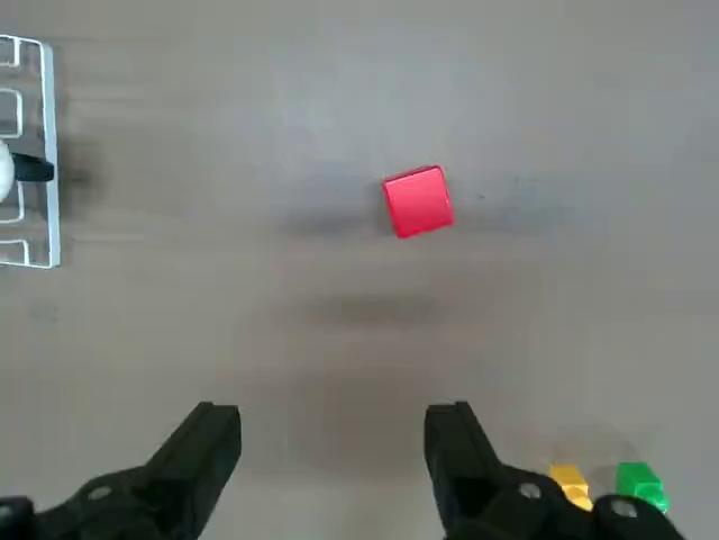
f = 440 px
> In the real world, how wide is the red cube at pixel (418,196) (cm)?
4.8 centimetres
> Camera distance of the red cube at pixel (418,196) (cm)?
34.8 centimetres
